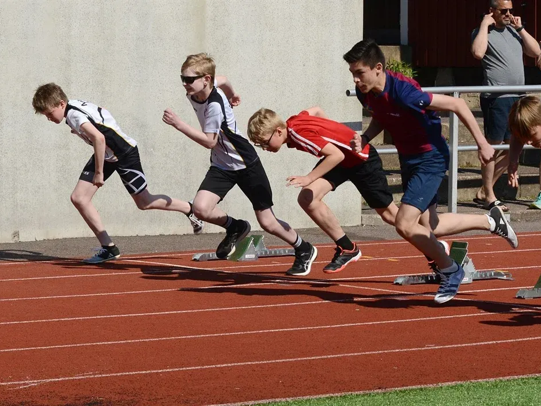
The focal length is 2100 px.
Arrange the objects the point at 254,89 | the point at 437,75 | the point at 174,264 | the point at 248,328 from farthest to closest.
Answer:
the point at 437,75 > the point at 254,89 > the point at 174,264 > the point at 248,328

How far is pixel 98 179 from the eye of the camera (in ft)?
61.1

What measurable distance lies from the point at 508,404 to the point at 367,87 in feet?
15.6

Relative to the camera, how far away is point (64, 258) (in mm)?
20607

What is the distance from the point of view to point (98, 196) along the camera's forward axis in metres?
23.0

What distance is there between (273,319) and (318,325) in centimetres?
56

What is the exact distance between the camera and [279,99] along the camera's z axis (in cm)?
2389

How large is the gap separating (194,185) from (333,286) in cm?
685

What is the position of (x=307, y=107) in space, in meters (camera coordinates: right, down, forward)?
(0.43, -1.10, 24.22)

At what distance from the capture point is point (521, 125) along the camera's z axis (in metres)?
12.9

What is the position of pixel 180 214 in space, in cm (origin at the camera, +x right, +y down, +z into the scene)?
(-102, 13, 2370)

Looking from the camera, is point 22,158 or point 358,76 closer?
point 358,76

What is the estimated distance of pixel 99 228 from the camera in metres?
19.6

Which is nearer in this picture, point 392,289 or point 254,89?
point 392,289

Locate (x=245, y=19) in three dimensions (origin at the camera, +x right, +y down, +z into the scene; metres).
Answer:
(-0.28, -2.05, 23.50)

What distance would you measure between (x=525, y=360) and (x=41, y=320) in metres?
4.12

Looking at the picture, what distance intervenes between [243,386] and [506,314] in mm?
3841

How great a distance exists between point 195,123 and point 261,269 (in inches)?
196

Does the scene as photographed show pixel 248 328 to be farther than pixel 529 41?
No

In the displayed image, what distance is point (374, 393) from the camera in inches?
411

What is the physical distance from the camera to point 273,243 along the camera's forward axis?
873 inches

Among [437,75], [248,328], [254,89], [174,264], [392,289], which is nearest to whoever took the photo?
[248,328]

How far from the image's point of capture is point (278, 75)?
78.3ft
